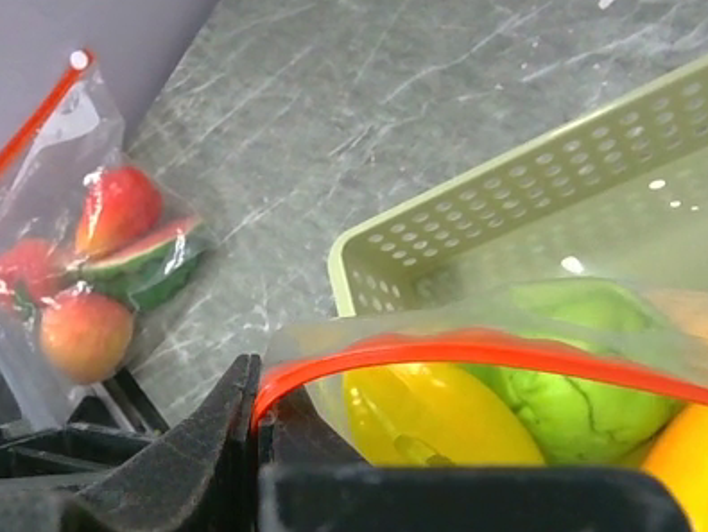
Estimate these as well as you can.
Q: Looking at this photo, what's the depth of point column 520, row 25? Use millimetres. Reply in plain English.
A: From the viewpoint of this photo, point column 520, row 25 is 488 mm away.
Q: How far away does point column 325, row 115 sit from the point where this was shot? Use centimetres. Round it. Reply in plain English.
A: Point column 325, row 115 appears at a camera distance of 55 cm.
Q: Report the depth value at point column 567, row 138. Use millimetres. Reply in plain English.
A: Along the camera's viewing axis, point column 567, row 138 is 370 mm out.
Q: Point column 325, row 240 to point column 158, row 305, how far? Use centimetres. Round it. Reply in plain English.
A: Point column 158, row 305 lies at a distance from point column 325, row 240 of about 16 cm.
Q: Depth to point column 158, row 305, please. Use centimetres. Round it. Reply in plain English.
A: The distance from the camera to point column 158, row 305 is 57 cm.
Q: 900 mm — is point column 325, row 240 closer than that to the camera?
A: Yep
